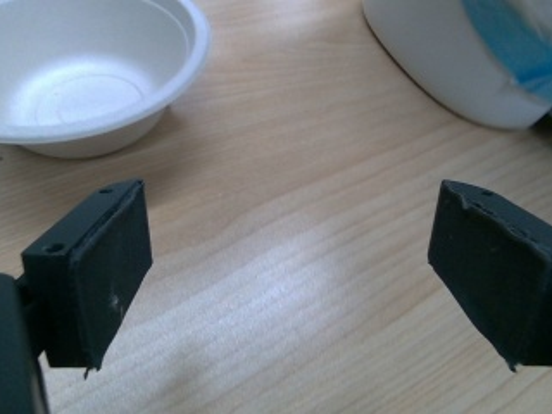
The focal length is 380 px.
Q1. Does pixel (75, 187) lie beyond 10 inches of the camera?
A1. No

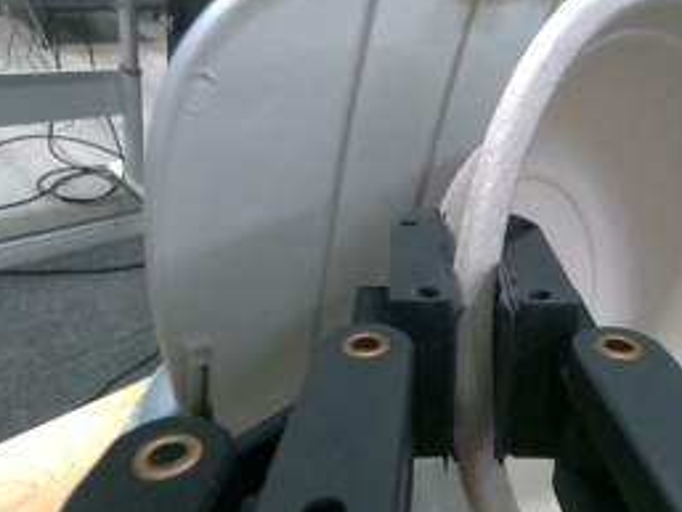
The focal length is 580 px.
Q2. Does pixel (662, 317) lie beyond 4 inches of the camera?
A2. Yes

